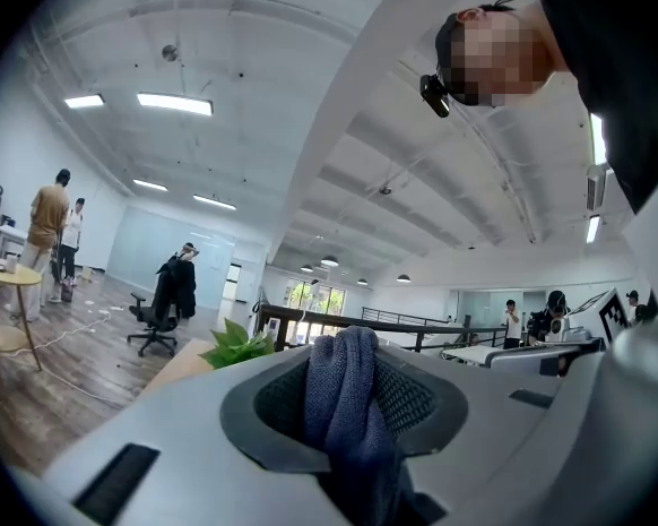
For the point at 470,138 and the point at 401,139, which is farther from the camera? The point at 401,139
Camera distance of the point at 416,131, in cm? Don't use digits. One hundred ninety-nine centimetres
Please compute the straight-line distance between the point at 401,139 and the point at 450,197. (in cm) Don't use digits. One hundred seventy-three centimetres
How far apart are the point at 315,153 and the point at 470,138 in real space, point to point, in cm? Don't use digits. Two hundred sixteen centimetres
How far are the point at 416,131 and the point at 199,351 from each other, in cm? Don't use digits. Three hundred thirty-four centimetres
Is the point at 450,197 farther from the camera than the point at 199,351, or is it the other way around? The point at 450,197
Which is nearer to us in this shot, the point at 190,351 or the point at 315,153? The point at 190,351
